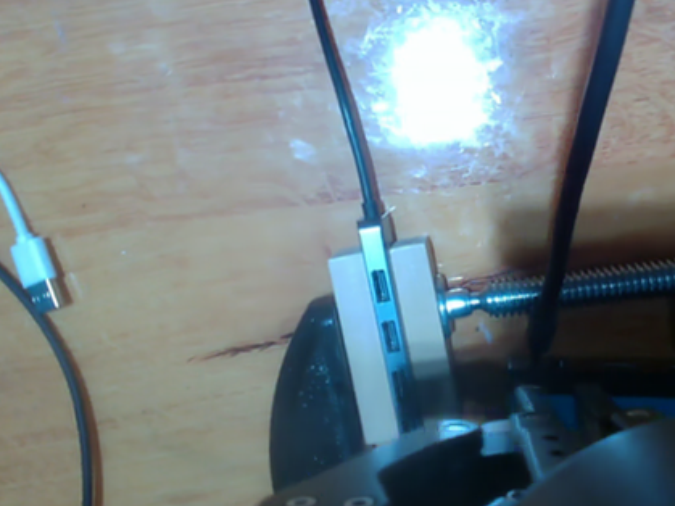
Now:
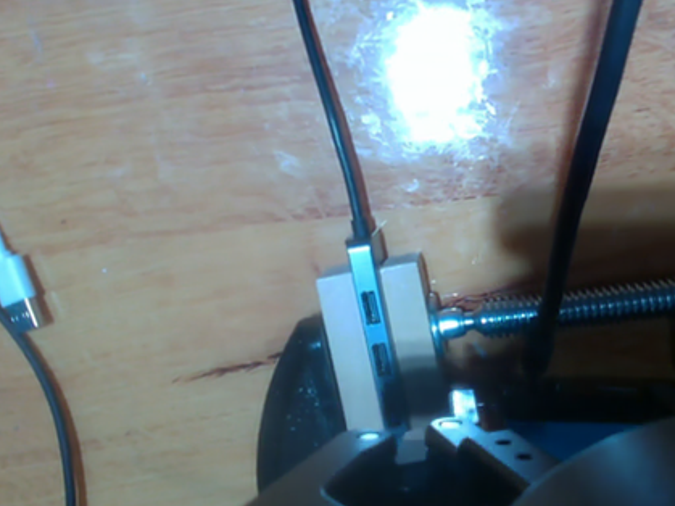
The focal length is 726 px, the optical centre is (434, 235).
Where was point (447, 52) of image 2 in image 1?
[454, 43]
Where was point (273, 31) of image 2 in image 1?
[287, 23]
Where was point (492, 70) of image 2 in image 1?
[498, 61]
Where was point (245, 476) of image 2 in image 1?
[258, 453]
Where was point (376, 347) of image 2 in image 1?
[385, 324]
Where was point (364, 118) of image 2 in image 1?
[374, 106]
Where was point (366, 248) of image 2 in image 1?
[376, 229]
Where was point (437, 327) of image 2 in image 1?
[444, 307]
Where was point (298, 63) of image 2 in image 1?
[312, 54]
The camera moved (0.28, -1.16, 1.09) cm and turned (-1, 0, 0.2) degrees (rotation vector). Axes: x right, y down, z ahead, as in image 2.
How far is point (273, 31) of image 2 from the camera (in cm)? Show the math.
Match in image 1: (287, 23)
Lens distortion: small
Without the rotation = (287, 23) rotated by (1, 0, -0.2) degrees = (285, 10)
Shift in y = 10 − 31 = -21 px
Pixels from centre = 10 − 235 = -225 px
Depth = (focal length × move down − pixels from centre × move ahead) / shift = (726 × (-1.16) − (-225) × 1.09) / (-21) = (-842.16 − (-245.25)) / (-21) = -596.91 / (-21) = 28.4 cm
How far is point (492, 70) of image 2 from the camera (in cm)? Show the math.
Match in image 1: (498, 61)
Lens distortion: small
Without the rotation = (498, 61) rotated by (1, 0, -0.2) degrees = (498, 47)
Shift in y = 47 − 70 = -23 px
Pixels from centre = 47 − 235 = -188 px
Depth = (focal length × move down − pixels from centre × move ahead) / shift = (726 × (-1.16) − (-188) × 1.09) / (-23) = (-842.16 − (-204.92)) / (-23) = -637.24 / (-23) = 27.7 cm
